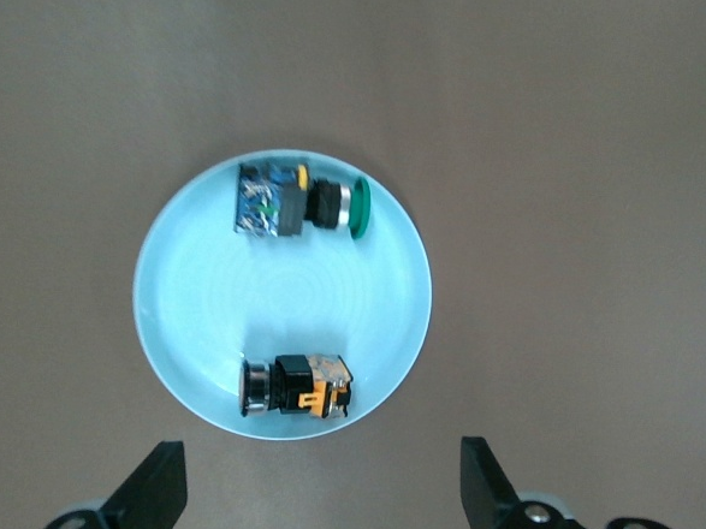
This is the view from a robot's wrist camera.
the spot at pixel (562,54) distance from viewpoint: 32.1 cm
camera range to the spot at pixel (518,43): 31.5 cm
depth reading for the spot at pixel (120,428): 30.2 cm
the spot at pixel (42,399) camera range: 29.1 cm
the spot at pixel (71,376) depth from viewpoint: 29.3 cm
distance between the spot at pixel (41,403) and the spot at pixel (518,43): 39.1 cm
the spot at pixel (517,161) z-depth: 32.5 cm
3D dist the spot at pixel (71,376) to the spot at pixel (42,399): 2.3 cm
